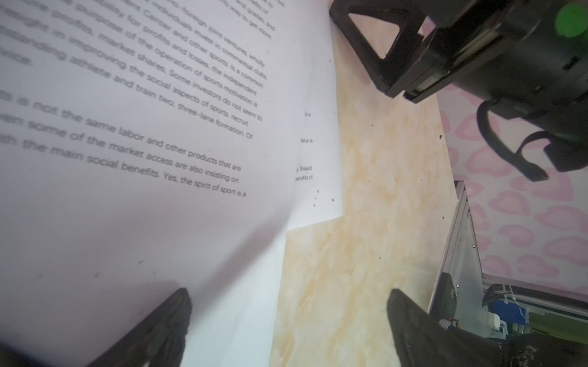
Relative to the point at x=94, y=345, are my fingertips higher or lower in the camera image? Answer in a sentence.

In the camera image, the fingertips appear higher than the point at x=94, y=345.

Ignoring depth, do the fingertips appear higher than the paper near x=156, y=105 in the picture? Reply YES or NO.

NO.

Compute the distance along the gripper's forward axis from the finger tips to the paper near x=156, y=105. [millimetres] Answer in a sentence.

Moving straight along its axis, the tool tip reaches the level of the paper near x=156, y=105 after 39 millimetres.

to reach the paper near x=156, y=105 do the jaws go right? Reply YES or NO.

NO.

